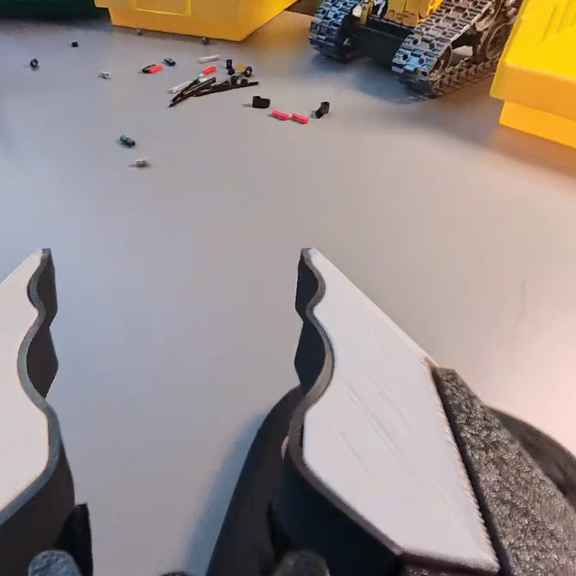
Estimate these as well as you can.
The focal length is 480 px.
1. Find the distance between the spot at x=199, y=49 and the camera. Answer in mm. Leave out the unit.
549
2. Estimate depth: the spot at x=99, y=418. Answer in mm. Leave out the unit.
206
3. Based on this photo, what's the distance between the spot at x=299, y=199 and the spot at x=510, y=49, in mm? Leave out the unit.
184
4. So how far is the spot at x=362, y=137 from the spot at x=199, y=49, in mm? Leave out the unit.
260
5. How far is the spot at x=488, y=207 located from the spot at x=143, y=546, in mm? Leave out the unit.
291
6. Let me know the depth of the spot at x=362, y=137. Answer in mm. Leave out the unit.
411
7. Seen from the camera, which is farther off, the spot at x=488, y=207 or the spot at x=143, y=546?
spot at x=488, y=207
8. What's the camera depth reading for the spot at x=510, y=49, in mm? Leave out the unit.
386
